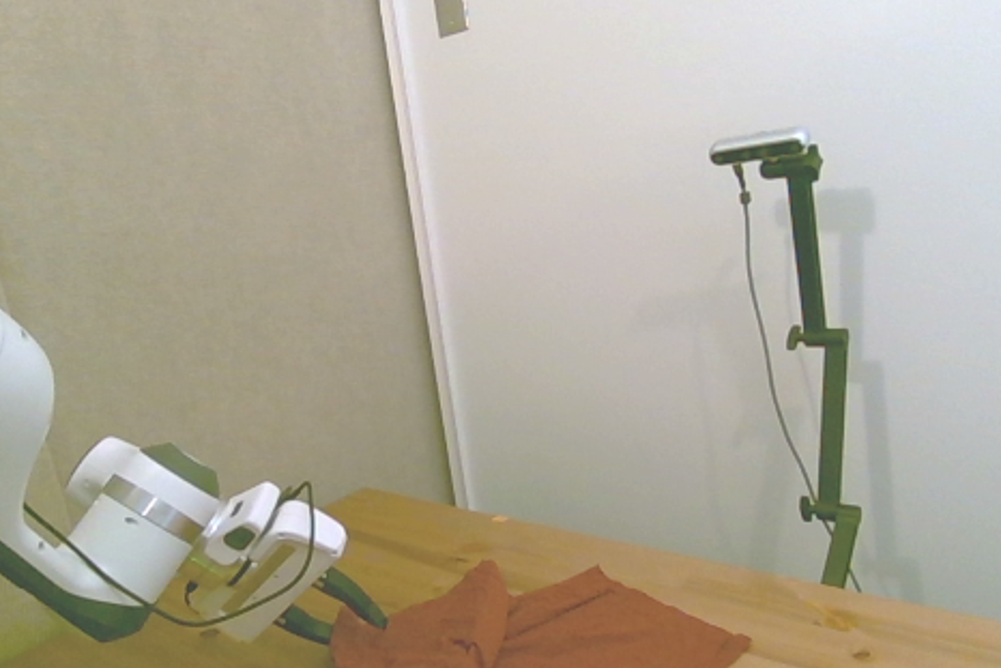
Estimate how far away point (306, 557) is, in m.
0.862
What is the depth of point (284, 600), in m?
0.899
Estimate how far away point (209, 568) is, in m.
0.847
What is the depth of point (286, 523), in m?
0.839
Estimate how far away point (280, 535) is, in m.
0.838
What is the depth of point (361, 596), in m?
0.915
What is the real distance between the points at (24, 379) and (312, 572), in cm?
37.7
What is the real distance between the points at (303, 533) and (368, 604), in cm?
12.9
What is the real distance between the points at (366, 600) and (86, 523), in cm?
30.2
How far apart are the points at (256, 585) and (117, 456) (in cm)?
20.2
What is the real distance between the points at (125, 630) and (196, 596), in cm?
19.7
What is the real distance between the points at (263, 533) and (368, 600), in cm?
15.3
